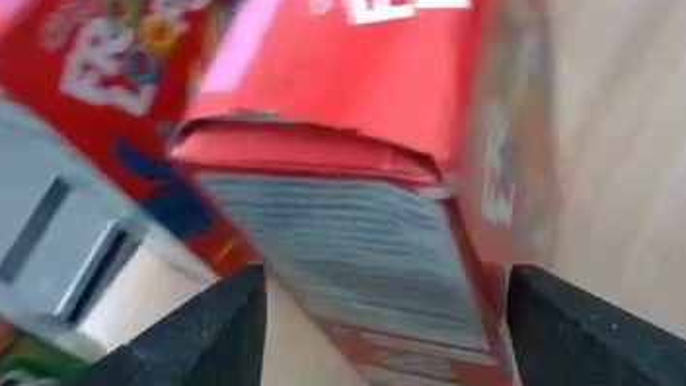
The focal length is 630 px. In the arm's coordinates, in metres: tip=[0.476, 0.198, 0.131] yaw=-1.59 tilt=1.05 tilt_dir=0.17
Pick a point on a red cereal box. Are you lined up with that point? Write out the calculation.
Red cereal box: pixel (373, 158)
Spot straight below the gripper: (389, 291)
Offset right in the image: about 0.007 m, after correcting for the viewing angle (in raw pixels, the point is left of the landing spot)
Offset up in the image: about -0.001 m
Image right, in the arm's axes = (cos(yaw), sin(yaw)) = (cos(-1.59), sin(-1.59)) = (-0.019, -1.000)
Image up, in the arm's axes = (-sin(yaw), cos(yaw)) = (1.000, -0.019)
Move = offset right * image right + offset up * image up = 0.007 * (-0.019, -1.000) + (-0.001) * (1.000, -0.019) = (-0.001, -0.007) m
New position = tip + move = (0.476, 0.198) + (-0.001, -0.007) = (0.475, 0.191) m
Distance to move = sqrt((-0.001)^2 + (-0.007)^2) = 0.007 m
Lined up (within 0.02 m)? 0.007 < 0.02, so yes
